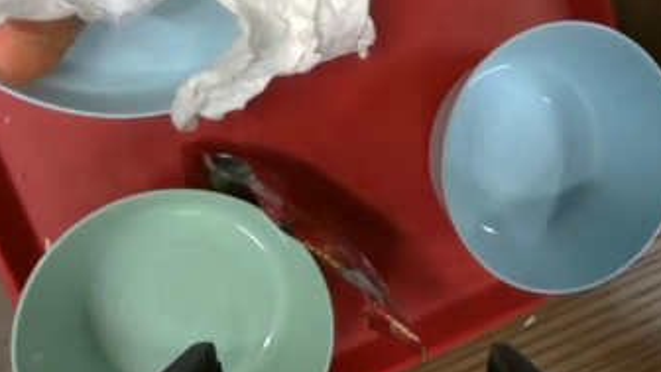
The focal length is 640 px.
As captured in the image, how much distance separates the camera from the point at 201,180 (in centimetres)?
28.5

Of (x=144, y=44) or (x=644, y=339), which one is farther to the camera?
(x=644, y=339)

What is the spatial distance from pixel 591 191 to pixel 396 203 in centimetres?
10.1

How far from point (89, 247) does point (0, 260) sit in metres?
0.04

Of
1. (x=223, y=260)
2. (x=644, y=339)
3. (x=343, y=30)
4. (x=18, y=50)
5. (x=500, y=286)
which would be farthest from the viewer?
(x=644, y=339)

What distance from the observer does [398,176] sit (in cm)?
30.6

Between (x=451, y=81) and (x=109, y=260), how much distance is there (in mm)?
175

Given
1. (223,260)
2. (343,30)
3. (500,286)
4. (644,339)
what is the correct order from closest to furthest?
(343,30)
(223,260)
(500,286)
(644,339)

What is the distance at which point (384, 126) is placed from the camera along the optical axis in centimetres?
30.1

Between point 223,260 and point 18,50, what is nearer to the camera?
point 18,50

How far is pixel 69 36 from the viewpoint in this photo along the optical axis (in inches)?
9.52

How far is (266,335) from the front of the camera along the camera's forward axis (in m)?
0.30

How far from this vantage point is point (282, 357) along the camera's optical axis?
29.0 cm

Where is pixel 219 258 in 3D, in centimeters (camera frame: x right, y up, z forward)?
(-4.9, -3.2, 29.1)

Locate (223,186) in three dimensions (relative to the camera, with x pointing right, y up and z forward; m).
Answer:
(-0.045, 0.000, 0.270)

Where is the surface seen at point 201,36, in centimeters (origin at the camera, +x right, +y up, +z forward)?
(-5.5, 6.5, 27.5)

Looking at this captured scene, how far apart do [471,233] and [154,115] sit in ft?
0.50

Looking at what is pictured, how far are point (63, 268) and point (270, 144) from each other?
0.10 m

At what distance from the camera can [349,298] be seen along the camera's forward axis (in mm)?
307

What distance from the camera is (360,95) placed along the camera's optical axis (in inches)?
11.67

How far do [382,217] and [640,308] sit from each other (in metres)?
0.16

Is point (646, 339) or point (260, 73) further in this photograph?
point (646, 339)

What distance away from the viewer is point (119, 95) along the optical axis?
27.0 centimetres
